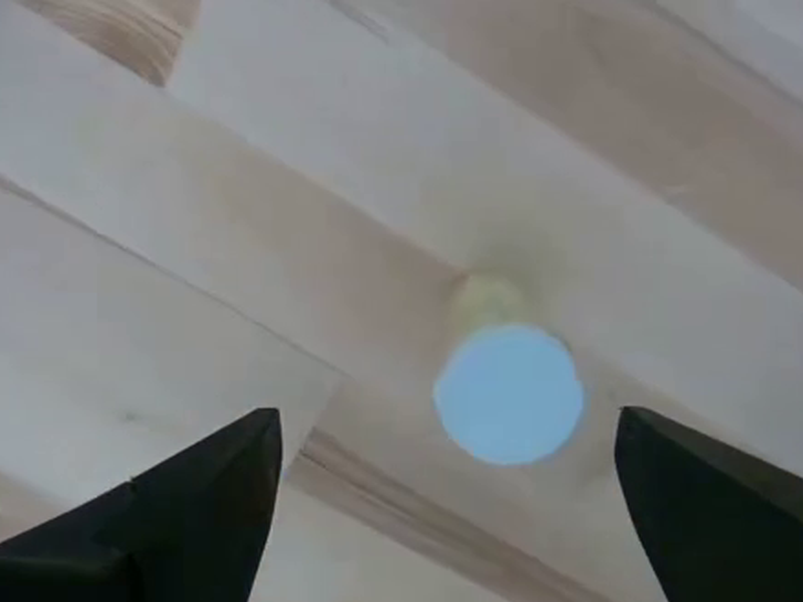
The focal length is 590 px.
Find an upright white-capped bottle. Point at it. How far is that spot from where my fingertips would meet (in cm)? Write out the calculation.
Where the fingertips would meet: pixel (454, 433), depth ≈ 10.9 cm
Upright white-capped bottle: pixel (509, 388), depth ≈ 10.8 cm
Forward = object depth - fingertip depth = 10.8 - 10.9 = -0.1 cm
Right of the fingertips ≈ 1.0 cm
Down from the fingertips ≈ -0.8 cm
Distance = sqrt(forward^2 + right^2 + down^2) = sqrt((-0.1)^2 + 1.0^2 + (-0.8)^2) = 1.3 cm
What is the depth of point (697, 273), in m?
0.158
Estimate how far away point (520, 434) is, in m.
0.109
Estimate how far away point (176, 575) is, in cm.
6.7
